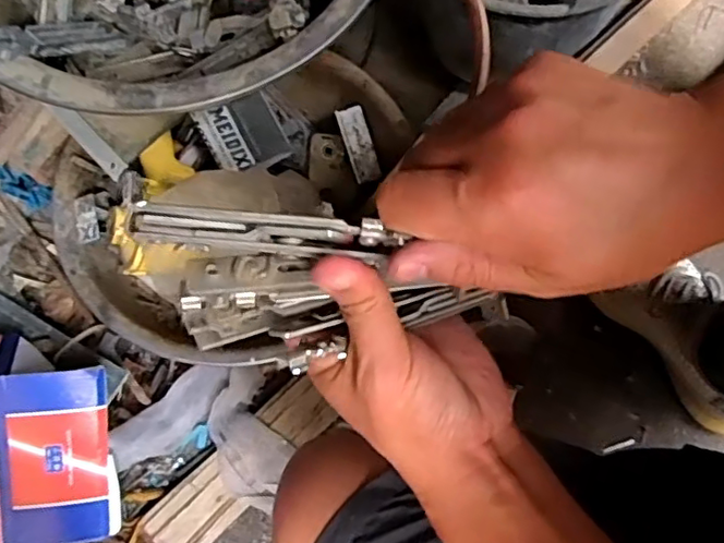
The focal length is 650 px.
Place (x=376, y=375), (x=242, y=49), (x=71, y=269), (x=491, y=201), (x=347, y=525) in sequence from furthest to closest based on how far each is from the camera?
(x=71, y=269) → (x=242, y=49) → (x=347, y=525) → (x=376, y=375) → (x=491, y=201)

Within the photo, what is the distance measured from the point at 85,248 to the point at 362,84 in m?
0.345

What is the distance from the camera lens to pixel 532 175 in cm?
24.6

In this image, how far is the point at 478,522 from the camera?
31.8cm

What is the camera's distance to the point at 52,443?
63.9cm

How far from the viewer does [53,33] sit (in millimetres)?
493

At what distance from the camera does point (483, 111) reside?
0.266 meters

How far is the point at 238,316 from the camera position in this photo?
0.319 metres

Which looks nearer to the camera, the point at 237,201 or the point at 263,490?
the point at 237,201

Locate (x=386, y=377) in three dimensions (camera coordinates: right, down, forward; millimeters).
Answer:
(11, 49, 303)

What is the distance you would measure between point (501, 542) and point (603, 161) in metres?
0.186

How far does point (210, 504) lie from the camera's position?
709 millimetres

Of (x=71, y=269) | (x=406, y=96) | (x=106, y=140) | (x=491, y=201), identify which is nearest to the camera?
(x=491, y=201)

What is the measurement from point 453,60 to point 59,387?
57.4cm

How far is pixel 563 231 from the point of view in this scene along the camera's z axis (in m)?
0.249

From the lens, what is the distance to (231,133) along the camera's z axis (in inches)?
27.52

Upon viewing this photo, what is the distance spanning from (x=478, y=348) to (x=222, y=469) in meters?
0.460

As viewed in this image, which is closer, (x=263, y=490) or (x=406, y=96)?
(x=263, y=490)

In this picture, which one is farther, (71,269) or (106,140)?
(71,269)

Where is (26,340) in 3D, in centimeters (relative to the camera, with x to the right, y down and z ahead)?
(-35.0, 7.2, 68.3)

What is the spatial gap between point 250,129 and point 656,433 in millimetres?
581

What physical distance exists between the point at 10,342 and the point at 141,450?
0.174m

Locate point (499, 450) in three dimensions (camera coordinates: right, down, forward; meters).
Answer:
(0.069, 0.090, 0.329)
